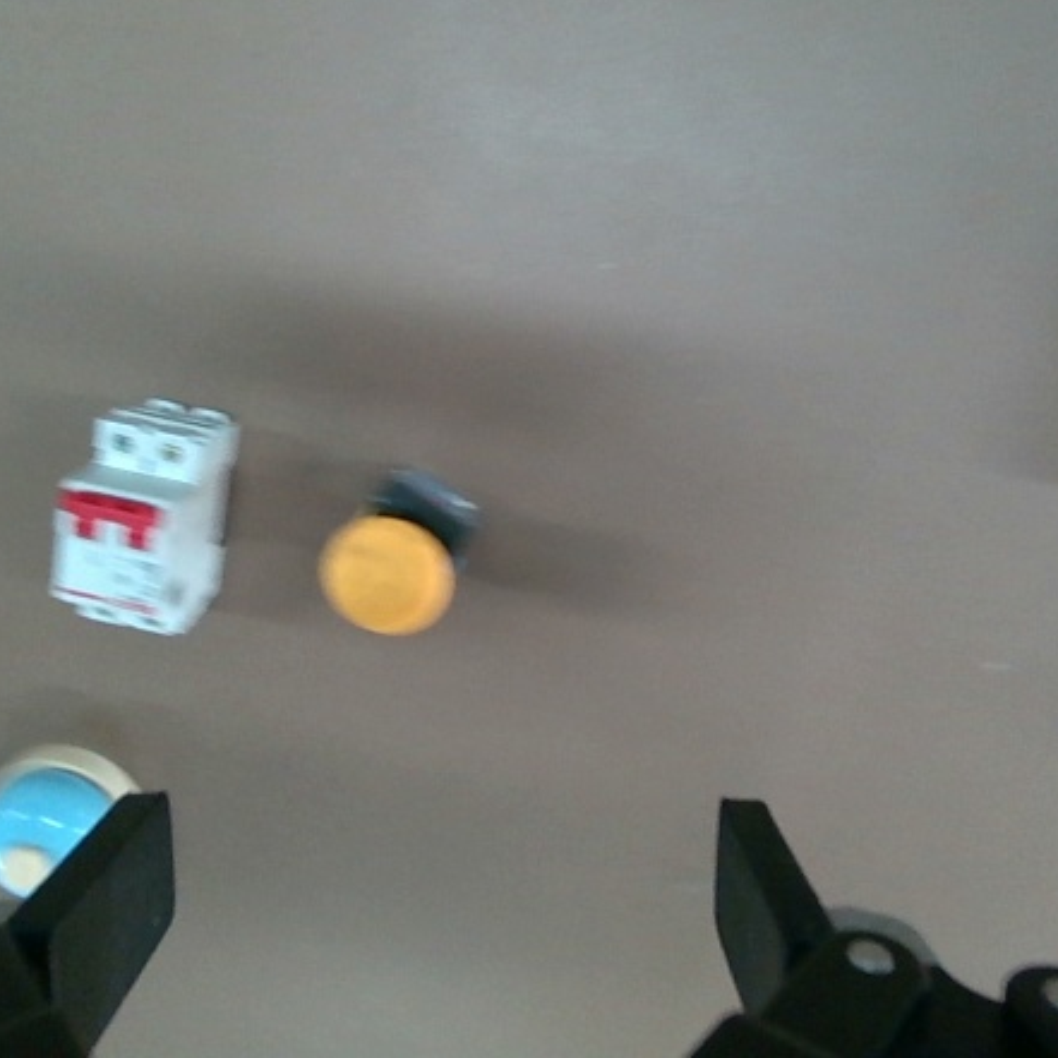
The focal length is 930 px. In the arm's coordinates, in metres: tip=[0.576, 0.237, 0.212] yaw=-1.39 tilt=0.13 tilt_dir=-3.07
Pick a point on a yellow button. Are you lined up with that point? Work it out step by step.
Yellow button: pixel (389, 576)
Spot straight below the gripper: (489, 505)
Gap right in the picture ≈ -0.029 m
Gap up in the picture ≈ -0.003 m
Picture right, in the arm's axes = (cos(yaw), sin(yaw)) = (cos(-1.39), sin(-1.39)) = (0.180, -0.984)
Picture up, in the arm's axes = (-sin(yaw), cos(yaw)) = (0.984, 0.180)
Move = gap right * picture right + gap up * picture up = -0.029 * (0.180, -0.984) + (-0.003) * (0.984, 0.180) = (-0.008, 0.028) m
Target = tip + move = (0.576, 0.237) + (-0.008, 0.028) = (0.568, 0.265) m
Distance to move = sqrt((-0.008)^2 + 0.028^2) = 0.029 m
Lined up (within 0.02 m)? 0.029 >= 0.02, so no
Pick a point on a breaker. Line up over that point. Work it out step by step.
Breaker: pixel (142, 512)
Spot straight below the gripper: (489, 505)
Gap right in the picture ≈ -0.111 m
Gap up in the picture ≈ 0.017 m
Picture right, in the arm's axes = (cos(yaw), sin(yaw)) = (cos(-1.39), sin(-1.39)) = (0.180, -0.984)
Picture up, in the arm's axes = (-sin(yaw), cos(yaw)) = (0.984, 0.180)
Move = gap right * picture right + gap up * picture up = -0.111 * (0.180, -0.984) + 0.017 * (0.984, 0.180) = (-0.003, 0.112) m
Target = tip + move = (0.576, 0.237) + (-0.003, 0.112) = (0.573, 0.349) m
Distance to move = sqrt((-0.003)^2 + 0.112^2) = 0.112 m
Already lined up (within 0.02 m)? 0.112 >= 0.02, so no
